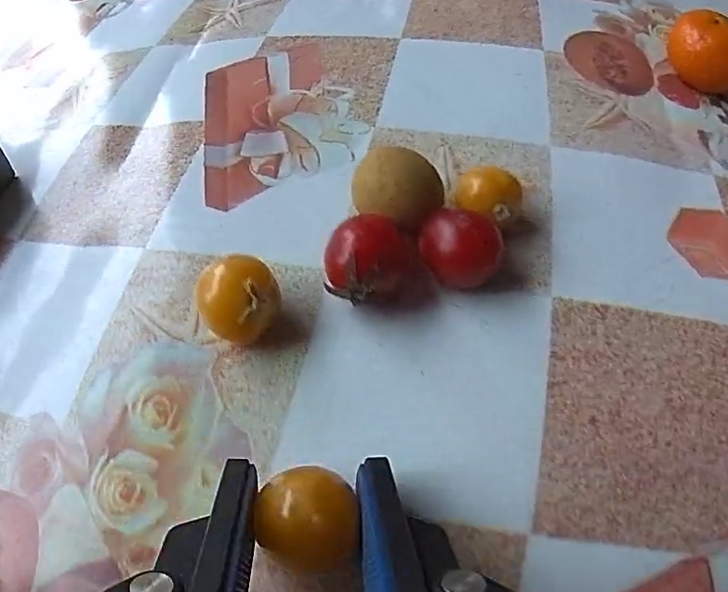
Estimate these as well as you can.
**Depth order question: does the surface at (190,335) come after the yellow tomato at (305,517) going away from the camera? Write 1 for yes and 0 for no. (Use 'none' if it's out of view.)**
1

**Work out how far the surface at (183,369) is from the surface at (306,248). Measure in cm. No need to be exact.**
5 cm

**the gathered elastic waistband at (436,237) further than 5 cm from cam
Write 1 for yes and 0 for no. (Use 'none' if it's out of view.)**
none

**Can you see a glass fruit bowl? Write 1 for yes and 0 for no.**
0

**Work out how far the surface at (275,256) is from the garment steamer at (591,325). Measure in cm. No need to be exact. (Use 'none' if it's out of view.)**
none

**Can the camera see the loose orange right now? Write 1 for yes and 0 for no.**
1

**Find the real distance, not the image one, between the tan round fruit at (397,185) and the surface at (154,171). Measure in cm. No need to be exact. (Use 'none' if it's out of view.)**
10 cm

